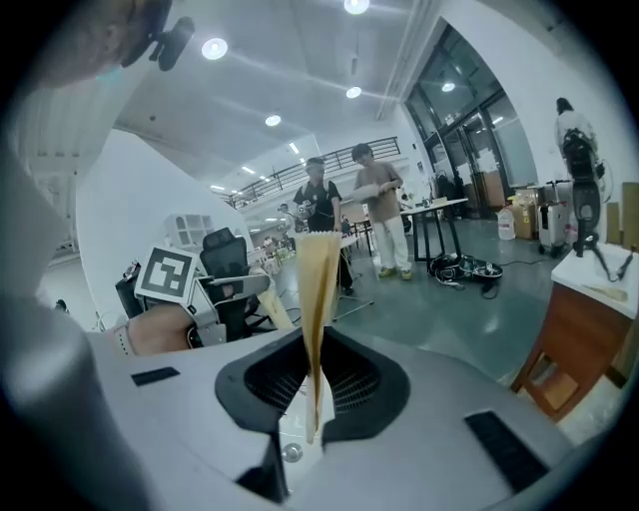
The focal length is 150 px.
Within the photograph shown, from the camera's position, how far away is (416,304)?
45.44 inches

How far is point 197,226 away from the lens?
2.511m

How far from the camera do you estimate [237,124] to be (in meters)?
3.928

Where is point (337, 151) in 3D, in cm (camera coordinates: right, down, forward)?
(82.3, -410.6, 537.1)

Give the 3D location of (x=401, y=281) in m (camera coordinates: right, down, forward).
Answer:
(0.990, 0.345, 1.615)

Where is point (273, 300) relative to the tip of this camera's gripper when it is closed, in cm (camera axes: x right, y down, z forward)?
(-7.7, 3.8, 16.2)

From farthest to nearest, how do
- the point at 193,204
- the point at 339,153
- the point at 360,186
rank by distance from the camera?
the point at 339,153 → the point at 193,204 → the point at 360,186

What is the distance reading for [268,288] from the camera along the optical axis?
0.850ft

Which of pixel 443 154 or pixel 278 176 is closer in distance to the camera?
pixel 443 154

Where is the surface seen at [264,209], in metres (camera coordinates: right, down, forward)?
(-2.320, -1.894, 6.178)

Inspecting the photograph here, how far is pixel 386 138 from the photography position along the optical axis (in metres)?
4.931

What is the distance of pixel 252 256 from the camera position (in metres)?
3.996

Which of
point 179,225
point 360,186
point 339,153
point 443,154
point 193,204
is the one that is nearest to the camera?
point 360,186

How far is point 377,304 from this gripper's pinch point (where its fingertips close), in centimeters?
147.9

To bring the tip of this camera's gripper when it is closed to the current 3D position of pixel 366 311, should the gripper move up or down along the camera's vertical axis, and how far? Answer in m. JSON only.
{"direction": "down", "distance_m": 0.507}

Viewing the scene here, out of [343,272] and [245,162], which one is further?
[245,162]

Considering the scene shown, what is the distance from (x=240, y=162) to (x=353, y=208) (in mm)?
5551

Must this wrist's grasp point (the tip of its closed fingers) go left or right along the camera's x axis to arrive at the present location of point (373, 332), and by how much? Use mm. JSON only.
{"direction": "right", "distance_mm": 442}

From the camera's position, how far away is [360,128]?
16.453ft

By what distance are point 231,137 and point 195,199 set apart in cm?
366.8

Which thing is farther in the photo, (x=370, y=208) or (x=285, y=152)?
(x=285, y=152)

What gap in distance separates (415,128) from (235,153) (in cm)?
700.4

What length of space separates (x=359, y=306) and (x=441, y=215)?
15.289 feet

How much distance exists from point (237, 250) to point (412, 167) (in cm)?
635.5

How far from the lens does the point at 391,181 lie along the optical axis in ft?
4.892

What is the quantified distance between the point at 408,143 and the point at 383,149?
1.056m

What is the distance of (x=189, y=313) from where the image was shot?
0.143 m
